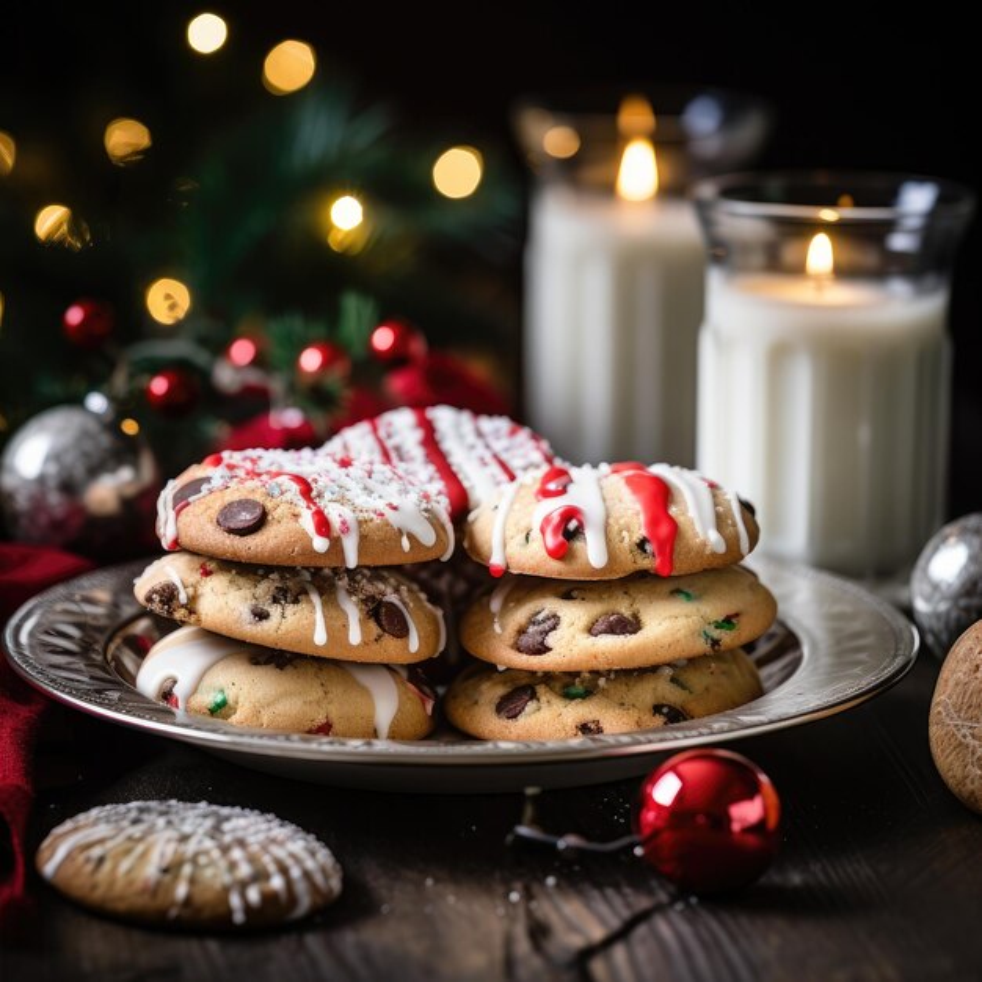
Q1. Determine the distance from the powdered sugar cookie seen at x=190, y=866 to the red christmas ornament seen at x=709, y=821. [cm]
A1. Around 11.3 centimetres.

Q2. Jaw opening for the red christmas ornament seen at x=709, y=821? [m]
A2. Around 0.032 metres.

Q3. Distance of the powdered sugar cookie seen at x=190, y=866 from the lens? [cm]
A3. Around 50.9 centimetres.

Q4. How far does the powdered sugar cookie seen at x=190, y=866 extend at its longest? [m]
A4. Around 0.065 metres.

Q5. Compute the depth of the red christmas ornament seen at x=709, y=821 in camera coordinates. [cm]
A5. Around 51.8 centimetres.

